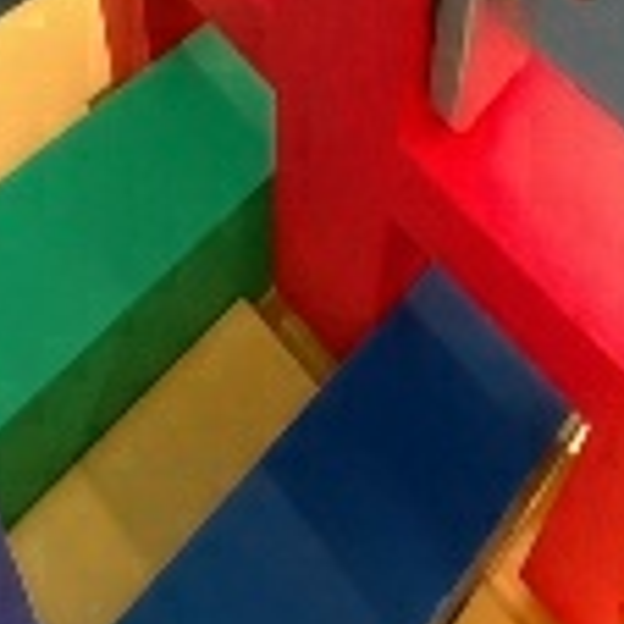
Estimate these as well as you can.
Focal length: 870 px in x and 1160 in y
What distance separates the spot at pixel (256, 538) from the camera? about 15.4 centimeters
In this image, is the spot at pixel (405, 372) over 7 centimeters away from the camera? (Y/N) Y
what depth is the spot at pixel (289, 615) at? about 14.9 centimeters
